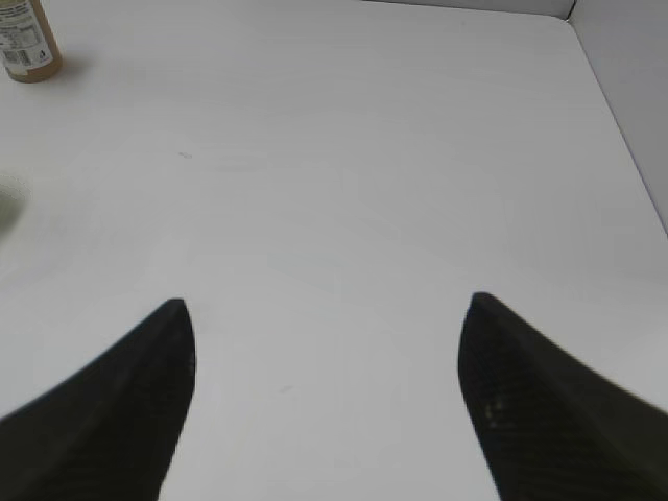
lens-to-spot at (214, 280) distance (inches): 14
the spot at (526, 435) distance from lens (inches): 4
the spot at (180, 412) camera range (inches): 4
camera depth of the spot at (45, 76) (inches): 19
